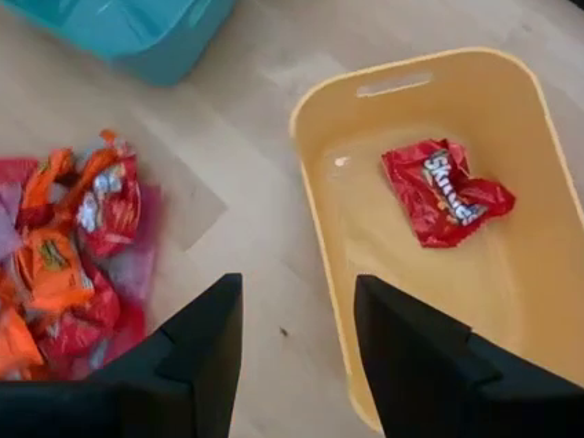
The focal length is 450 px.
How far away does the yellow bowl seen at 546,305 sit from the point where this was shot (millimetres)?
288 mm.
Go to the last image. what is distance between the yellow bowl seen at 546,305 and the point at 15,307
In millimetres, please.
348 mm.
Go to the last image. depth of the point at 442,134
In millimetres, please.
332 mm.
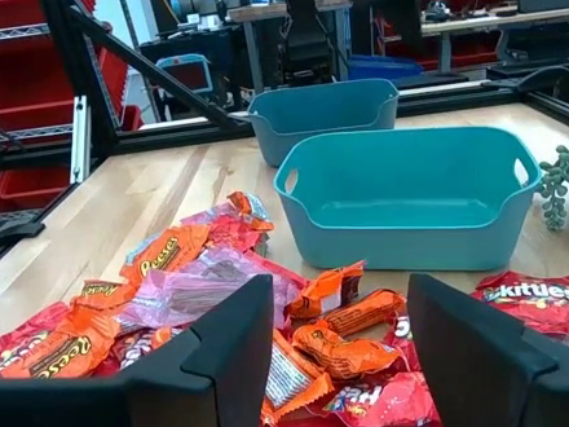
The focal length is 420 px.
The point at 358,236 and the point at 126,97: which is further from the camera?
The point at 126,97.
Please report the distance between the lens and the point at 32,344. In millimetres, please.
298 mm.
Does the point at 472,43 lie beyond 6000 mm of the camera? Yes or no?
No.
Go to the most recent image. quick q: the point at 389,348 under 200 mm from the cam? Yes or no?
No.
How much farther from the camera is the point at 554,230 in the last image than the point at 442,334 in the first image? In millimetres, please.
288 mm.
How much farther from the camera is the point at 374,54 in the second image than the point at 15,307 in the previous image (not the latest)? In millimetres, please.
3337 mm.
